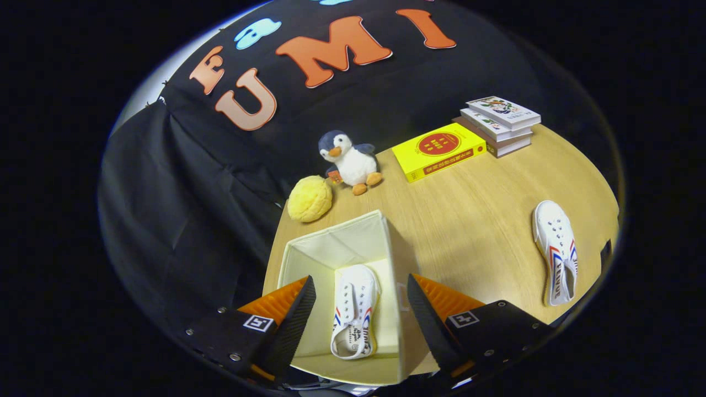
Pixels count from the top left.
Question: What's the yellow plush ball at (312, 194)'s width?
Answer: Around 13.6 cm across.

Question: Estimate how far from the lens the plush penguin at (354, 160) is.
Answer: 51.5 cm or so.

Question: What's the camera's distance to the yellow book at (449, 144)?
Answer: About 45.8 cm from the camera.

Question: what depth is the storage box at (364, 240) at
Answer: It's about 30.0 cm away.

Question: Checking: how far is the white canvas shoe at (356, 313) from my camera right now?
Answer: The depth is 28.9 cm.

